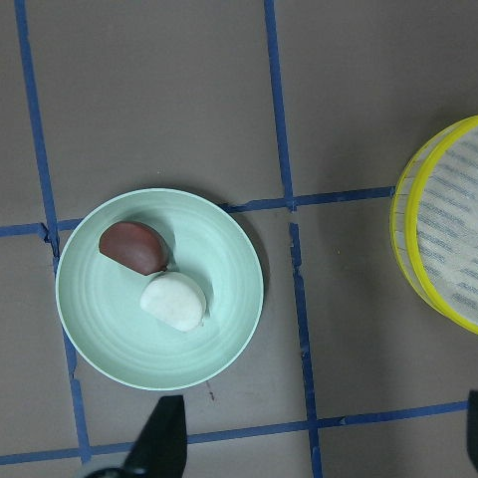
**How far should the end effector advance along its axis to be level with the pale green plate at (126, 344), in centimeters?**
30.7 centimeters

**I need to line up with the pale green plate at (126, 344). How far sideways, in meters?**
Left by 0.180 meters

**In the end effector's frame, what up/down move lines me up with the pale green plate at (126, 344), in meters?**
Down by 0.084 meters

